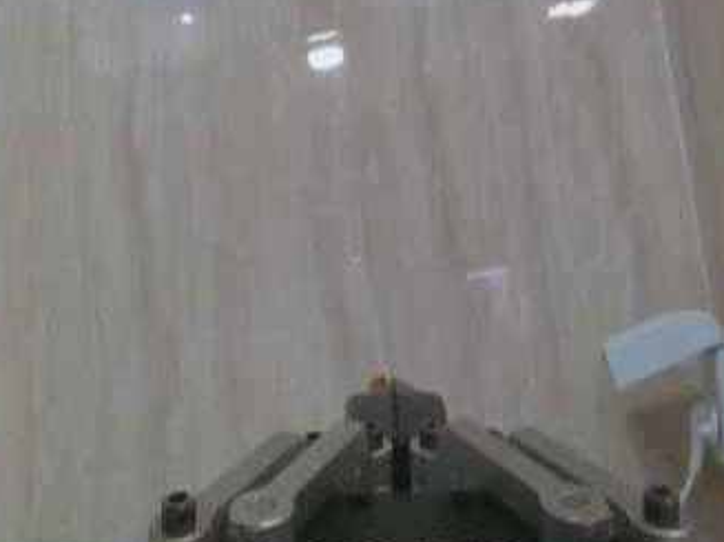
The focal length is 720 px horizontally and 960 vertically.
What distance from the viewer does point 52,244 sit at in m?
0.92

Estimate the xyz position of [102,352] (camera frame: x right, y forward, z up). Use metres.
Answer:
(-0.322, 0.891, -0.074)

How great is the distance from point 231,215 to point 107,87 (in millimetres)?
222

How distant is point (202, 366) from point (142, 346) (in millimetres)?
79

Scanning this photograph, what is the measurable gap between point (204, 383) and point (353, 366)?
0.18 metres

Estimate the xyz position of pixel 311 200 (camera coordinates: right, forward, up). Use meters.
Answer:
(-0.064, 0.874, 0.068)

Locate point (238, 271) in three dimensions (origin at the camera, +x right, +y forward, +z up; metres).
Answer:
(-0.153, 0.878, 0.003)

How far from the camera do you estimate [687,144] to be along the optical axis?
2.617 feet

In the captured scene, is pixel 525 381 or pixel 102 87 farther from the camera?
pixel 102 87

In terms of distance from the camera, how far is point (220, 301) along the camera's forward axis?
87.8 cm

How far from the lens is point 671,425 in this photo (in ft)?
2.53

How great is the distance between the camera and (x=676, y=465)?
0.79 m

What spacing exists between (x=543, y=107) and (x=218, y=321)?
439 mm

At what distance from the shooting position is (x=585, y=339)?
80.8 cm

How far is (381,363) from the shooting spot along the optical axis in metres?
0.84

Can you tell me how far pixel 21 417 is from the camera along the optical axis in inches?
35.39

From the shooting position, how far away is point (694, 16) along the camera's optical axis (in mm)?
727

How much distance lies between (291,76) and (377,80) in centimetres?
11.1

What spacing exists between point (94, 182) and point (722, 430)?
758 millimetres

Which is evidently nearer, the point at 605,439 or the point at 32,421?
the point at 605,439

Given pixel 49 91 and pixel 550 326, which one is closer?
pixel 550 326
